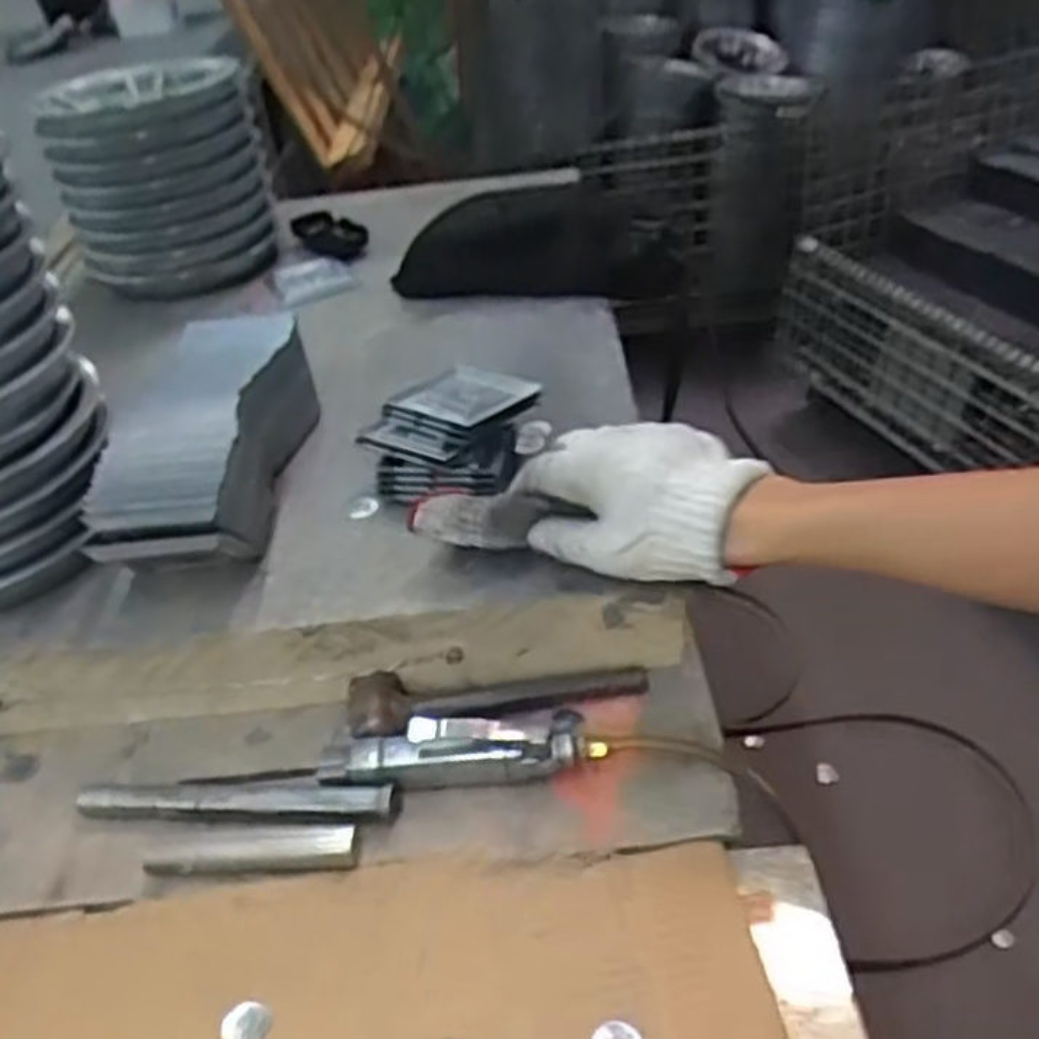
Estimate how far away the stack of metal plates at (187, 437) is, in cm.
74.5
